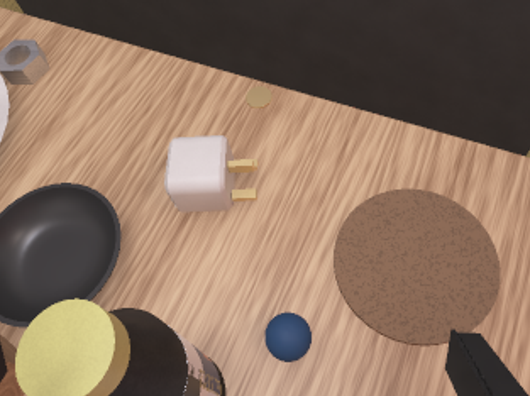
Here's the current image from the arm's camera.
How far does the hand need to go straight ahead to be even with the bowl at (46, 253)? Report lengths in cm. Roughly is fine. About 18 cm, forward only.
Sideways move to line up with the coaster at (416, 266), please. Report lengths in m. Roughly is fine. Roughly 0.09 m to the right.
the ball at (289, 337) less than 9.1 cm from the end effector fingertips no
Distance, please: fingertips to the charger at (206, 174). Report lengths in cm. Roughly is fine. Roughly 18 cm.
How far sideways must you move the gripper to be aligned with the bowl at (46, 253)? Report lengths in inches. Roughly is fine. It's 5 in to the left.
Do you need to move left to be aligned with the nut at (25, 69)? yes
